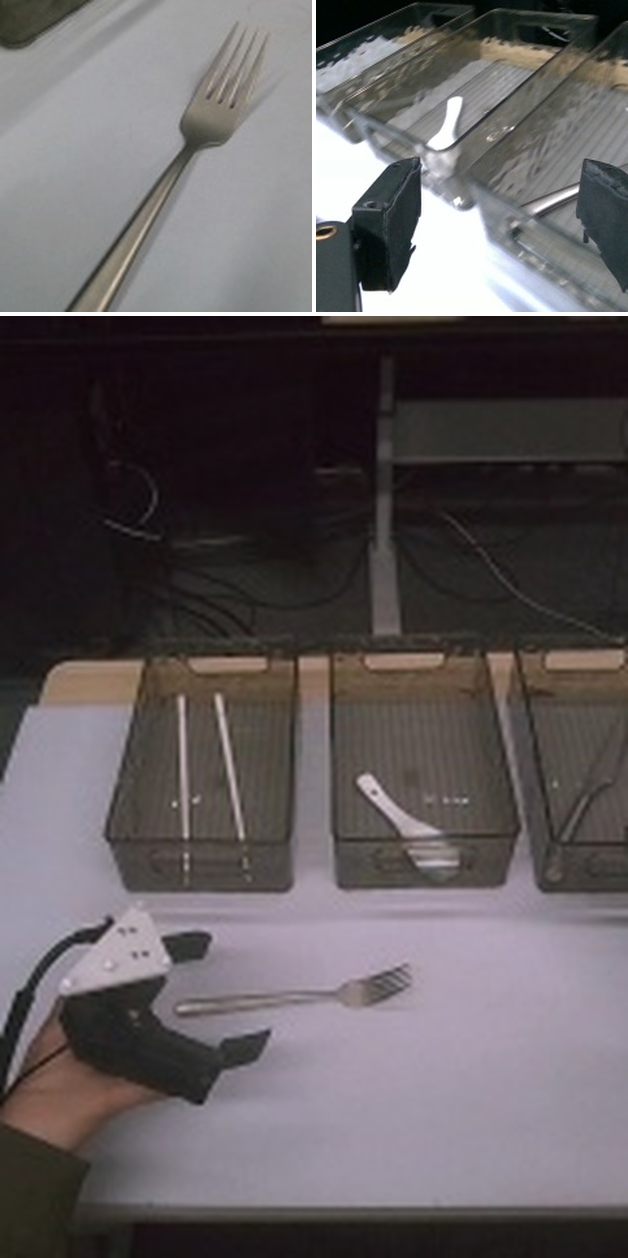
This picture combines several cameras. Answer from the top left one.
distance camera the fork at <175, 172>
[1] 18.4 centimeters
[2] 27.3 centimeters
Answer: [1]
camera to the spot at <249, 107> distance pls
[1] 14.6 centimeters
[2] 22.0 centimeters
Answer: [2]
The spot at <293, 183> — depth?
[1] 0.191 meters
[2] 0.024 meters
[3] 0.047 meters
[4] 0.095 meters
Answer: [1]
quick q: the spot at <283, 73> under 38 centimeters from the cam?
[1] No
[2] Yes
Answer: [2]
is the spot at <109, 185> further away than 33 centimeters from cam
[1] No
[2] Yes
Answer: [1]
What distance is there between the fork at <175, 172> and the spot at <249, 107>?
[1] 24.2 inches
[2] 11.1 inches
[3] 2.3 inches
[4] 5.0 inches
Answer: [3]
